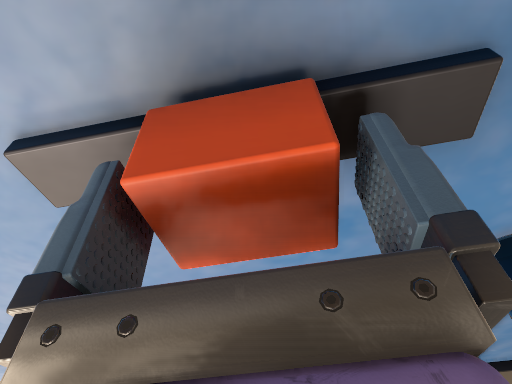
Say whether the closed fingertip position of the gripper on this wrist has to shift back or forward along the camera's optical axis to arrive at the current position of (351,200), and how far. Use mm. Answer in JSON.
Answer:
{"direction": "forward", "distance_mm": 61}

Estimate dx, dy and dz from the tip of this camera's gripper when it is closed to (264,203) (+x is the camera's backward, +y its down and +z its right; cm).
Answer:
(2.6, 1.2, 0.8)

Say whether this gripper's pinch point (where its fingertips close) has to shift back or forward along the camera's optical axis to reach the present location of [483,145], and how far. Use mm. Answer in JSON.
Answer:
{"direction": "forward", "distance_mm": 34}

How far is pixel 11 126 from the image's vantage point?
0.469 ft

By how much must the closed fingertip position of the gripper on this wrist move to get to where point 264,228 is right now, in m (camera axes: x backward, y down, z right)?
(0.016, 0.022, 0.008)

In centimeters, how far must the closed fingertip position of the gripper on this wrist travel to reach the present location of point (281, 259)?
12.5

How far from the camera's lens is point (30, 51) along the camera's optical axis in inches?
4.71

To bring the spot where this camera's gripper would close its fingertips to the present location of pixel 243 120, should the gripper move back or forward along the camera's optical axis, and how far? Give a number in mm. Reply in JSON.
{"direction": "back", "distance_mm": 25}

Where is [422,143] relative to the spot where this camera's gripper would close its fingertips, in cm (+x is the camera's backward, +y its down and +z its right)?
(-1.6, -1.5, 8.5)

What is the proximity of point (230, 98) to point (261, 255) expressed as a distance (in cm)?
6.5

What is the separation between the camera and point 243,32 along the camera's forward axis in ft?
0.388

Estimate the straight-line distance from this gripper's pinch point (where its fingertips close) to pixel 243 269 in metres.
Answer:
0.135

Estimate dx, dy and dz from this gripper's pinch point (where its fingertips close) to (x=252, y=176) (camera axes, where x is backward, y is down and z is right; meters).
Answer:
(0.035, 0.003, 0.004)

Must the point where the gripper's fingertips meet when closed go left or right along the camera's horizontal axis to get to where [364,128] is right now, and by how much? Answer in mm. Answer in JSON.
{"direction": "right", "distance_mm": 44}

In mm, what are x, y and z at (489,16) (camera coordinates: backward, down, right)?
(-118, -69, 91)

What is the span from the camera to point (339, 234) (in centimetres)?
21.7

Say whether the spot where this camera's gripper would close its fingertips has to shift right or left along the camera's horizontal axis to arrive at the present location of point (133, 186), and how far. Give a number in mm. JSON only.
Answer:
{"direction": "left", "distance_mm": 34}

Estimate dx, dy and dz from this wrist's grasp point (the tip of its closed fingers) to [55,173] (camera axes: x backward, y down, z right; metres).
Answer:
(-0.018, -0.001, -0.094)

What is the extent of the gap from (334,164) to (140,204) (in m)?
0.065

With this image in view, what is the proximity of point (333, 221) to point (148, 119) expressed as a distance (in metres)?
0.082
